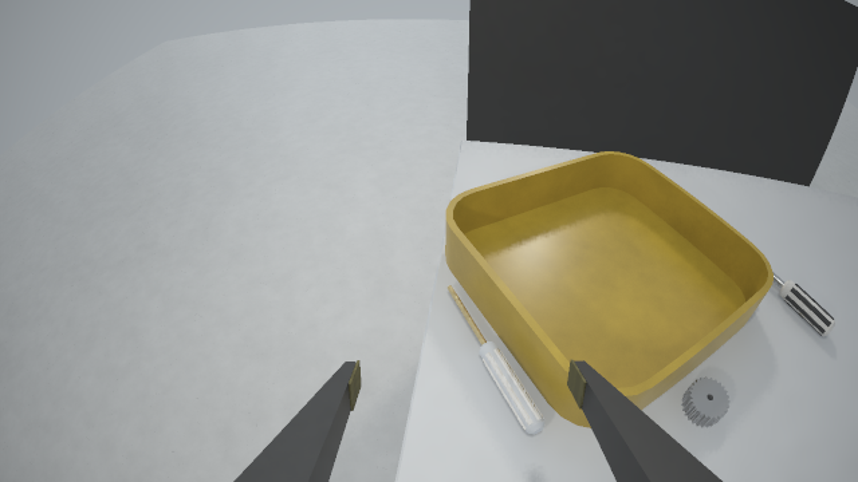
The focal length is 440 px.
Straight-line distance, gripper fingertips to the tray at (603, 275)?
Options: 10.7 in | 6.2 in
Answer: 10.7 in
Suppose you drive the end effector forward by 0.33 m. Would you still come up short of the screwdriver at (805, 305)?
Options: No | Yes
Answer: No
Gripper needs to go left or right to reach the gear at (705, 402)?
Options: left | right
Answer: right
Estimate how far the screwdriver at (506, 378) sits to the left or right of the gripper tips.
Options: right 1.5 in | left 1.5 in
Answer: right 1.5 in
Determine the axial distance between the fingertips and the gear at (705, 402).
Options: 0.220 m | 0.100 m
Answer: 0.100 m
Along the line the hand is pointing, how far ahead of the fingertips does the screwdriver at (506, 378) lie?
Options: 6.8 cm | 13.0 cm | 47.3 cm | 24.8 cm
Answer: 13.0 cm
